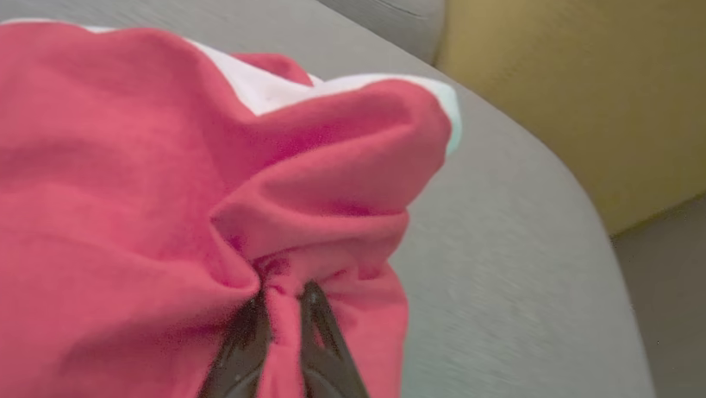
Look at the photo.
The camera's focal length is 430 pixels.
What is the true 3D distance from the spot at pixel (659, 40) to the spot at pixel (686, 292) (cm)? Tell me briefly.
About 29.0 centimetres.
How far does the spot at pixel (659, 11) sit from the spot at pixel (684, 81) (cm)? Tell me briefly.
Looks like 7.4 centimetres.
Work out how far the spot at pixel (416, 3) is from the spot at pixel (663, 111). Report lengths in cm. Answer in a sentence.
I get 25.5 centimetres.
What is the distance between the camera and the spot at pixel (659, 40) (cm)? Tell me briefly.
Maybe 40.0 centimetres.
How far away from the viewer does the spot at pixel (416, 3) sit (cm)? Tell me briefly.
Close to 49.4 centimetres.
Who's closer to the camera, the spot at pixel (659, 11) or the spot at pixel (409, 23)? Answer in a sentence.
That would be the spot at pixel (659, 11).
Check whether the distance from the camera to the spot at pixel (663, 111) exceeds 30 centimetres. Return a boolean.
True
